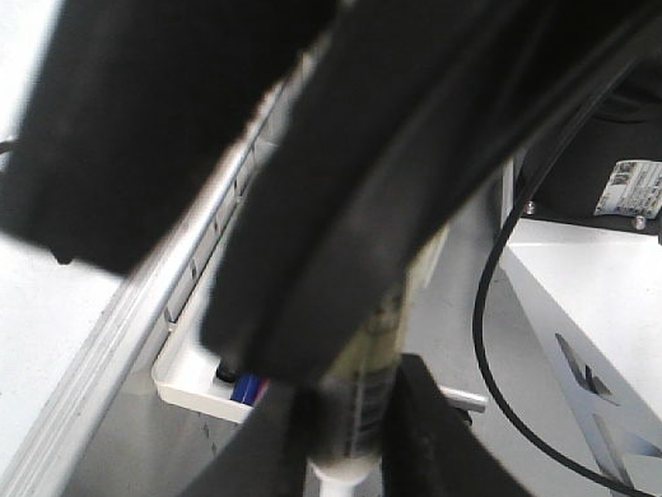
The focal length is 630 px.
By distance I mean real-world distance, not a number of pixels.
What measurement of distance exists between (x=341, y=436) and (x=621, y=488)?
404 mm

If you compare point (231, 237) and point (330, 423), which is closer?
point (231, 237)

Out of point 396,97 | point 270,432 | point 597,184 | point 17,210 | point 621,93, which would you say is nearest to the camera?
point 396,97

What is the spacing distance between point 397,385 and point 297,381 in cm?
3.9

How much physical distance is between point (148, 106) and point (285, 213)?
0.076ft

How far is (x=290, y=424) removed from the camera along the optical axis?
8.7 cm

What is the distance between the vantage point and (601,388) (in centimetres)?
40.1

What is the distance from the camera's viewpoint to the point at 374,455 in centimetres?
10.6

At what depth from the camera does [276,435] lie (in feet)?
0.28

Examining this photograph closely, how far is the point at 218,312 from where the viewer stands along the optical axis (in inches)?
2.50

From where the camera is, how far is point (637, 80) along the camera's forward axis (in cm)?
33.8

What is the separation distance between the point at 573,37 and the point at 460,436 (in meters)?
0.05

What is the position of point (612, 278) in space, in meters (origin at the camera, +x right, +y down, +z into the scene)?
(0.176, 0.019, 0.389)

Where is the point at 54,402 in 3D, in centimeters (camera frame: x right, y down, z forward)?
(-9.9, 5.5, 23.3)

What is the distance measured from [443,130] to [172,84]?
29 mm

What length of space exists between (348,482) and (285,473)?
0.109ft

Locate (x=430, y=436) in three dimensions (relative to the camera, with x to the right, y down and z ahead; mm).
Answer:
(13, 25, 85)

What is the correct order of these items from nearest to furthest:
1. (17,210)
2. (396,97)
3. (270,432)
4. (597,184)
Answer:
(396,97) < (17,210) < (270,432) < (597,184)

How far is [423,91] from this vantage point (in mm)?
43

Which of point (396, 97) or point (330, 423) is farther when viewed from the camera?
point (330, 423)

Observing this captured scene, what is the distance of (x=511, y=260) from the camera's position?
40.7cm

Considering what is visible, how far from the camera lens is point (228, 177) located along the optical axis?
327 millimetres

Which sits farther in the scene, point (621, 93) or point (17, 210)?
point (621, 93)
